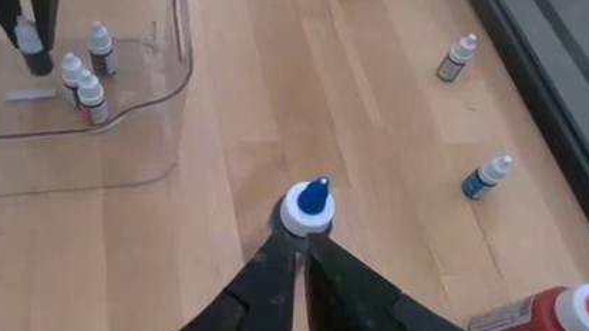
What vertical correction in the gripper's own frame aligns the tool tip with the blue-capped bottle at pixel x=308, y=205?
Down by 3.7 cm.
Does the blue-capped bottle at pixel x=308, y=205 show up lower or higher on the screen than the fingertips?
Higher.
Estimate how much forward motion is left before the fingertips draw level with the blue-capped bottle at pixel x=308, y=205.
12.3 cm.
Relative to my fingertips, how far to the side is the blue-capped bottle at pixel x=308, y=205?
Right by 1.6 cm.
